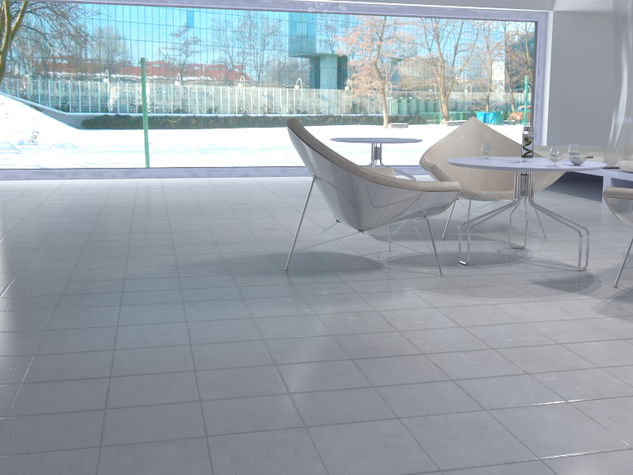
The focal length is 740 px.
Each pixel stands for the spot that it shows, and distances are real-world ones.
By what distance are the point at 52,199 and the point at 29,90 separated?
3.60 meters

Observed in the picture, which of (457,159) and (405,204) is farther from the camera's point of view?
(457,159)

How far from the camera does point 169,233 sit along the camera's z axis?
4768mm

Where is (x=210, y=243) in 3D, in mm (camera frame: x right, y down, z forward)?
(-634, 34, 4432)

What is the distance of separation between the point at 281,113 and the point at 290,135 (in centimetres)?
660

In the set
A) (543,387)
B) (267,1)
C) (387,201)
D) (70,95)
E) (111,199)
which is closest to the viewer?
(543,387)

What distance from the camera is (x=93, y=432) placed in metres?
1.88

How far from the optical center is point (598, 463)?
1.72 m

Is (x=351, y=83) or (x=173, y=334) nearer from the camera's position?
(x=173, y=334)

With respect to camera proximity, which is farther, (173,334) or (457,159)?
(457,159)

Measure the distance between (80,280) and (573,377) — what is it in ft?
7.42

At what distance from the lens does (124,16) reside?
31.1 feet

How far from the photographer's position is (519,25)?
35.0 ft

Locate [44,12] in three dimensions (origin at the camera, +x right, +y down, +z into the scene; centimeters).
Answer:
(-341, -282, 928)

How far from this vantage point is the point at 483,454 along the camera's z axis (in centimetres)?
176

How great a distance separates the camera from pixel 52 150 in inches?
377

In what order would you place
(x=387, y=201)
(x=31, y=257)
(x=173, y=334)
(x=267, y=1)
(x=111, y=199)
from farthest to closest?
(x=267, y=1)
(x=111, y=199)
(x=31, y=257)
(x=387, y=201)
(x=173, y=334)

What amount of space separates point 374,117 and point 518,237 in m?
6.01

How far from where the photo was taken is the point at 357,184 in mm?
3410

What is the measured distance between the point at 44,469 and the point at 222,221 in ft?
11.9

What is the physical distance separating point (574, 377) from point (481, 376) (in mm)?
286

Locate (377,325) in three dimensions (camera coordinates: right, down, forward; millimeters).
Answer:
(230, 331, 2783)

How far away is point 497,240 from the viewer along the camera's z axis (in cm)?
457
